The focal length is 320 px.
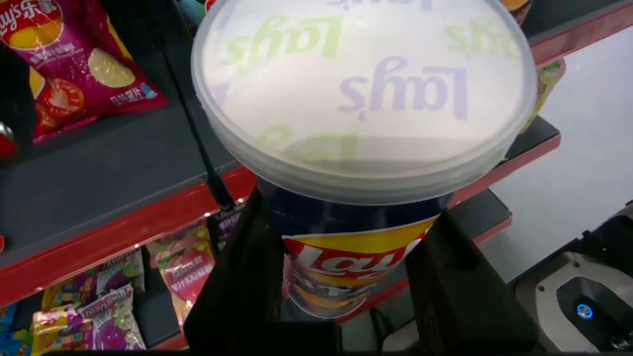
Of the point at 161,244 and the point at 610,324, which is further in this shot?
the point at 161,244

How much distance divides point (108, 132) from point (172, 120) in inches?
3.34

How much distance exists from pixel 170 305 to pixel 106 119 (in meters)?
0.43

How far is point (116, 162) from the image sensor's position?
14.80 inches

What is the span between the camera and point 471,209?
1.19 metres

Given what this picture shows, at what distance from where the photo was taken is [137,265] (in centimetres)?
72.9

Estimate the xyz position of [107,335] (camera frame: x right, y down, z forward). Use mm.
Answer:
(-414, 303, 636)

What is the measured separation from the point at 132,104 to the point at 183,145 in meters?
0.11

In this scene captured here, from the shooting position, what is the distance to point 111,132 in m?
0.41

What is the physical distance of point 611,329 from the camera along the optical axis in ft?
1.14

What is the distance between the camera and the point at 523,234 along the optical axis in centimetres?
118.3

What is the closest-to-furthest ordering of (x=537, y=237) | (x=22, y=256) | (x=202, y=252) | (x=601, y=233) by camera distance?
(x=22, y=256), (x=601, y=233), (x=202, y=252), (x=537, y=237)

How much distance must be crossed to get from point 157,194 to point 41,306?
0.61 m

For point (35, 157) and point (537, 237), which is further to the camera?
point (537, 237)

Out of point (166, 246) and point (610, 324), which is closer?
point (610, 324)

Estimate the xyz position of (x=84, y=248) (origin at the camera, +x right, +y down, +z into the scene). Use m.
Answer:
(-0.237, 0.067, 0.328)

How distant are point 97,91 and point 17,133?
14.2 cm

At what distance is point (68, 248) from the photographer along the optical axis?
32.3cm

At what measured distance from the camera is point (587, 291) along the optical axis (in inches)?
14.30

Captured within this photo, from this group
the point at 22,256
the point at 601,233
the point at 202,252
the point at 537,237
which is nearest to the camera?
the point at 22,256

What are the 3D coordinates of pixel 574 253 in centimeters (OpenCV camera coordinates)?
(31.9, 8.7, 39.5)

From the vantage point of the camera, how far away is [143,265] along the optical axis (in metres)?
0.73

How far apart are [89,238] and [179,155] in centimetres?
12.3
